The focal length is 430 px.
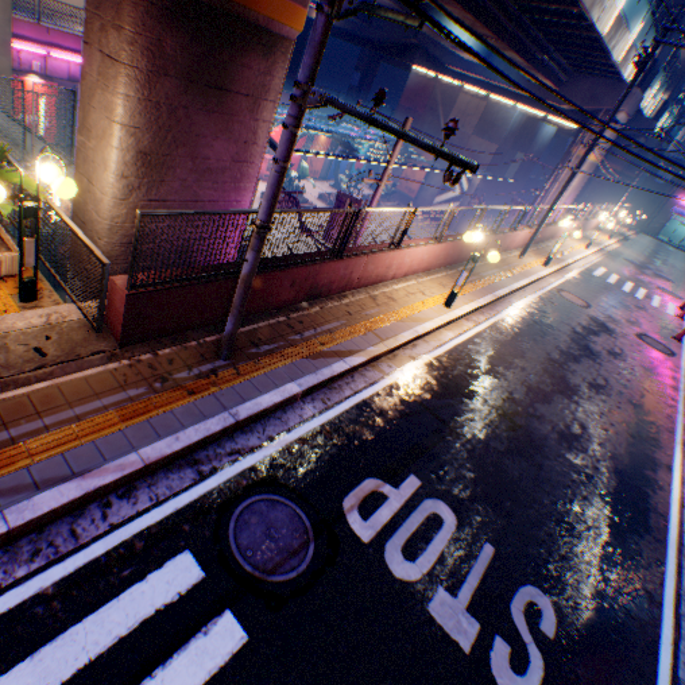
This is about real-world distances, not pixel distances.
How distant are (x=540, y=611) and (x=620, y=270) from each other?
91.4 feet

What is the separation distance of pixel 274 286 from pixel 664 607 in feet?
25.4

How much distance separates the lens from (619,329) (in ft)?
57.0

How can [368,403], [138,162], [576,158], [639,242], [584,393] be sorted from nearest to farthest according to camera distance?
[138,162], [368,403], [584,393], [576,158], [639,242]

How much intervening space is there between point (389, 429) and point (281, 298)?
3308mm

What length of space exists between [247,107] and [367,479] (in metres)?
6.48

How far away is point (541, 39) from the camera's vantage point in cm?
2199

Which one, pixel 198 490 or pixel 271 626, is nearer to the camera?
pixel 271 626

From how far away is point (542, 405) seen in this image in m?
10.3

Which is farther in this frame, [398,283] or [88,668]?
[398,283]

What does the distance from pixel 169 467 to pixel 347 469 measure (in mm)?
2505

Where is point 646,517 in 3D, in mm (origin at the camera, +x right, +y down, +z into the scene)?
(5373, 3067, 8379)

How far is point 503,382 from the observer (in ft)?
34.3

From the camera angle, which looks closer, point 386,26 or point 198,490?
point 198,490

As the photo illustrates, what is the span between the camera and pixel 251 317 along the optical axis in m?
8.20

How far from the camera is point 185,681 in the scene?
12.7 ft

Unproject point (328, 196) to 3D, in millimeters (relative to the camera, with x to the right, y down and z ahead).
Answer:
(-1369, -13159, 37689)

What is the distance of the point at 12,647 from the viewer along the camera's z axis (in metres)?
3.56

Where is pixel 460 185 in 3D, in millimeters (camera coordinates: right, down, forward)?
(11701, -15908, 43279)

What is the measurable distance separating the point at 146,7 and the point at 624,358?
1601 centimetres

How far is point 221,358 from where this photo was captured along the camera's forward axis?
6.95 meters

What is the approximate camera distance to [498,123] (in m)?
40.6

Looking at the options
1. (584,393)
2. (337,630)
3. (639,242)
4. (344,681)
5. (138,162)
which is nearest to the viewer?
(344,681)
